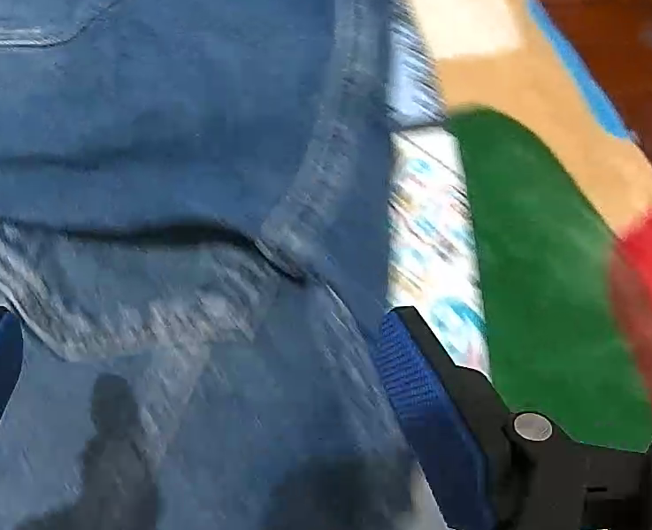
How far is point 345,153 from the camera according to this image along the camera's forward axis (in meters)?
0.202

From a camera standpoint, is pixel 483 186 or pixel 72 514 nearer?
pixel 72 514

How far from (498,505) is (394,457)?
0.281ft

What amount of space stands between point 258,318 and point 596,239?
0.457 feet

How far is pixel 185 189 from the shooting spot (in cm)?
18.6

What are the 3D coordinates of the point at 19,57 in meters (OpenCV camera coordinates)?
(-0.137, -0.092, 0.206)

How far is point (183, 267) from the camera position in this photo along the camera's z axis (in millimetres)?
176

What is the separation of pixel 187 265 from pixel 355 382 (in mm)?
67

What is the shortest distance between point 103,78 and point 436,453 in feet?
0.599

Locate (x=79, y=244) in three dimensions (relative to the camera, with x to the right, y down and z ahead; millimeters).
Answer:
(-87, -6, 179)

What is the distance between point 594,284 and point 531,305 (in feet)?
0.104

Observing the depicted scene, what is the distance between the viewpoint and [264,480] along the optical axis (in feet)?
0.465

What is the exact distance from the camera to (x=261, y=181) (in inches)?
7.56

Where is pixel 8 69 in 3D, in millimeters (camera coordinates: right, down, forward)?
(-140, -86, 202)

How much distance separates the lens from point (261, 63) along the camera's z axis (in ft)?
0.636

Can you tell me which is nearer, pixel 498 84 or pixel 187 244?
pixel 187 244

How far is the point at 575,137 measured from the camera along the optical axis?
0.239 meters

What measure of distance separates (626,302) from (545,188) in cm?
5.8

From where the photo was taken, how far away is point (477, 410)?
86mm

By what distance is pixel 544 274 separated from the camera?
0.638ft

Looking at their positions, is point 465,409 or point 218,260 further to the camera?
point 218,260

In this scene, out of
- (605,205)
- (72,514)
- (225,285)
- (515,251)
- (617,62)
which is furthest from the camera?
(617,62)

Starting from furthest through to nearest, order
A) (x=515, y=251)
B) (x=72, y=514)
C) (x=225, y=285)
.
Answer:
(x=515, y=251) > (x=225, y=285) > (x=72, y=514)
